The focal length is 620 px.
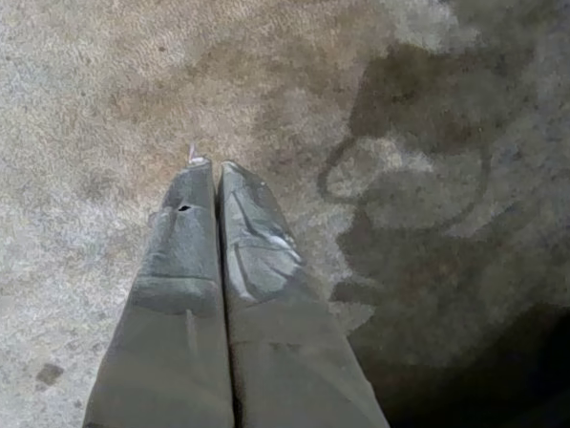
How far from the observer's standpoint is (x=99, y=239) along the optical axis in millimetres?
491

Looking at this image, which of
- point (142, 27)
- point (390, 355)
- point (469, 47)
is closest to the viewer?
point (142, 27)

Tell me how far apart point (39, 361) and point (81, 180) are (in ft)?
0.545

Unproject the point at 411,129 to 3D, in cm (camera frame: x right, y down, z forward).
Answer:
(9.6, -6.7, 51.7)

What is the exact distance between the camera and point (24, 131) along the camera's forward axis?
0.462 meters

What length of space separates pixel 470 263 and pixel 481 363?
9.1 centimetres

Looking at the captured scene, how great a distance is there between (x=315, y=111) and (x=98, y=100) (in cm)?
17.2

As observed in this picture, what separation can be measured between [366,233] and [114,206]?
0.208 m

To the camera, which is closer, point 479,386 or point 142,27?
point 142,27

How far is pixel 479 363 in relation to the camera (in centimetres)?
57.0

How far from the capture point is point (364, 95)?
1.662 ft

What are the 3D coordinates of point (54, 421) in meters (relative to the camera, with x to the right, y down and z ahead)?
(-0.204, 0.186, 0.521)

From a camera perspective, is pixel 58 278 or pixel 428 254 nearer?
pixel 58 278

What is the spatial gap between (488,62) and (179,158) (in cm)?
24.7

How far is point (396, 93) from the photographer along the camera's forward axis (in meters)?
0.509

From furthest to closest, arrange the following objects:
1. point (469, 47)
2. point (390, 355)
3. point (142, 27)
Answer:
point (390, 355), point (469, 47), point (142, 27)

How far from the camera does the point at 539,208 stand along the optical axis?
0.545 m

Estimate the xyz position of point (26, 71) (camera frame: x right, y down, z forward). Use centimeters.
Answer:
(-20.1, -11.2, 45.2)

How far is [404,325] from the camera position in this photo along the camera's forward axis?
21.77 inches

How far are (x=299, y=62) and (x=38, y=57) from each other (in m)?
0.204

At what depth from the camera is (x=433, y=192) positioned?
1.743 feet

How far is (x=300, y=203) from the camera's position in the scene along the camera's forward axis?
20.42 inches

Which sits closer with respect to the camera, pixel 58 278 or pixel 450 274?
pixel 58 278
